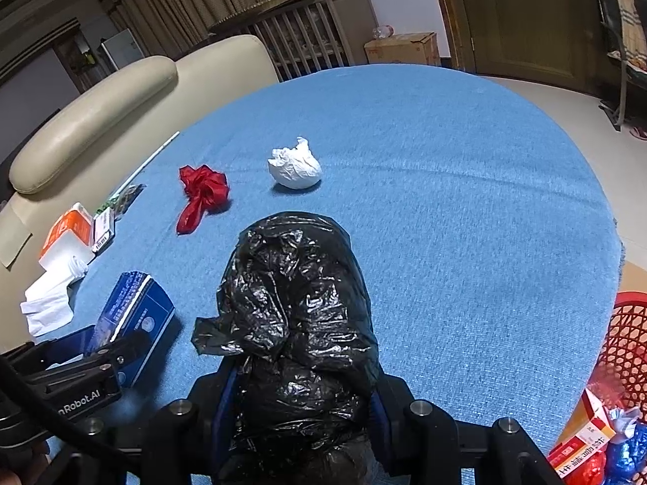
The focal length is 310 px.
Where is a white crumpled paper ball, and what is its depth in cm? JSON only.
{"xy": [294, 166], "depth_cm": 28.8}
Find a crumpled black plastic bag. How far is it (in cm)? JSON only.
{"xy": [297, 345], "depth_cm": 10.1}
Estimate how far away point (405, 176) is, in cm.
27.4
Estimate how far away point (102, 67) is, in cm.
308.4
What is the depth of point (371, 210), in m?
0.261
